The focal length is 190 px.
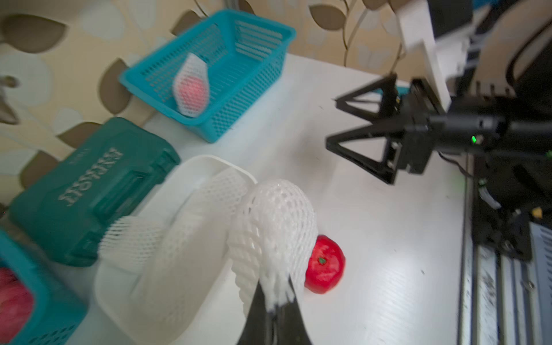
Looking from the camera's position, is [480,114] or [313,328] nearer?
[480,114]

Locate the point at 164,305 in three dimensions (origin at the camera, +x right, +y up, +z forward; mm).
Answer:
(-160, -182, 279)

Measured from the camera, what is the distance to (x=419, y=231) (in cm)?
32.3

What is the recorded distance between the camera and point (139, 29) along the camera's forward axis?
442 millimetres

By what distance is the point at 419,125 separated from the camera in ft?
0.557

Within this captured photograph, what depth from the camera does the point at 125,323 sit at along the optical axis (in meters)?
0.237

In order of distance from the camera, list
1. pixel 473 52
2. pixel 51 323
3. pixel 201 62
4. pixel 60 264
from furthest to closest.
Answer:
pixel 201 62 → pixel 60 264 → pixel 51 323 → pixel 473 52

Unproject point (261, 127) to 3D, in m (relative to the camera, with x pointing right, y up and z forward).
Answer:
(-0.032, 0.097, 0.459)

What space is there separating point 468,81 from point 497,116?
0.131 ft

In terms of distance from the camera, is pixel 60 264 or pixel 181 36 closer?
pixel 60 264

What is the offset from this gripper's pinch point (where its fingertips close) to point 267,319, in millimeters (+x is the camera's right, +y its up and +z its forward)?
(-3, 3, -30)

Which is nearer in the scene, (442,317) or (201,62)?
(442,317)

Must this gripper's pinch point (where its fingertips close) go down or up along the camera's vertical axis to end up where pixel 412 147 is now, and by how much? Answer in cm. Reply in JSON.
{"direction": "up", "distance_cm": 7.2}

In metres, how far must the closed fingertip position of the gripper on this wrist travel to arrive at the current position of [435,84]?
0.212

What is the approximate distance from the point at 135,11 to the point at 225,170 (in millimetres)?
404

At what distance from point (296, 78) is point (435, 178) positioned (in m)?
0.393

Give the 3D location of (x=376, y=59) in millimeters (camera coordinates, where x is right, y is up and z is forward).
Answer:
(294, 303, 559)

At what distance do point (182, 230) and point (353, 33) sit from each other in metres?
0.632

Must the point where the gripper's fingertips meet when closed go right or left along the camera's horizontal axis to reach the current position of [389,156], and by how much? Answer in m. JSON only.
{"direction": "right", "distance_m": 0.122}

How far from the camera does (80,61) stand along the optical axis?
0.376 meters

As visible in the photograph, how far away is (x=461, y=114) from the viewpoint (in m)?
0.186

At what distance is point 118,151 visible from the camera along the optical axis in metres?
0.380

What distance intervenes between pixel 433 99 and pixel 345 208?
21.1cm

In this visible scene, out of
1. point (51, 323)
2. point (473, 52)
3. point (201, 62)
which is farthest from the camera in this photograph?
point (201, 62)

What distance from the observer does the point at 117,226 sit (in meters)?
0.260

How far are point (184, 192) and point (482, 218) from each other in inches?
20.34

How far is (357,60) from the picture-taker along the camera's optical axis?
23.03 inches
